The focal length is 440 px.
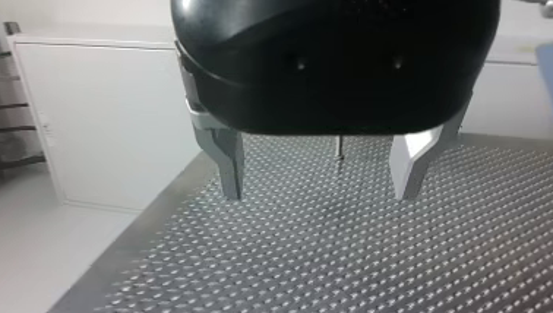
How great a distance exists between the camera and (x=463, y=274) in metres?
0.51

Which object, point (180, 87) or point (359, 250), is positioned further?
point (180, 87)

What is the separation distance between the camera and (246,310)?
0.47m

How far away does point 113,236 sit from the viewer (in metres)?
1.79

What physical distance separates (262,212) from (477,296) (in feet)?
0.97

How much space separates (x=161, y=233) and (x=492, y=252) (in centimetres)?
42.3

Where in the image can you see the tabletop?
[408, 277]

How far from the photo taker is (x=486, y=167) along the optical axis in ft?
2.42

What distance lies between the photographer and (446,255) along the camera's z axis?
53.8 centimetres

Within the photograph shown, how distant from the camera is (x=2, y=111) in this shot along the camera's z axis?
2130mm

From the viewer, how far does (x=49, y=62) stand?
1.64m

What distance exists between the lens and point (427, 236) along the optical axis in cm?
57.4

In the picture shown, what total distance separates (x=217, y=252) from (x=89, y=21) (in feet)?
5.01

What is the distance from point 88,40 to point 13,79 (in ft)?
2.22

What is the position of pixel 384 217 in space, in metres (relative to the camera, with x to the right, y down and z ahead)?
(0.150, 0.085, 0.616)

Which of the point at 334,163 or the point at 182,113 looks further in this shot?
the point at 182,113

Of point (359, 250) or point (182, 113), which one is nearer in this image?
point (359, 250)

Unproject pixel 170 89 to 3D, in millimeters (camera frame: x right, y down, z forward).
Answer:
(-359, -225, 1526)
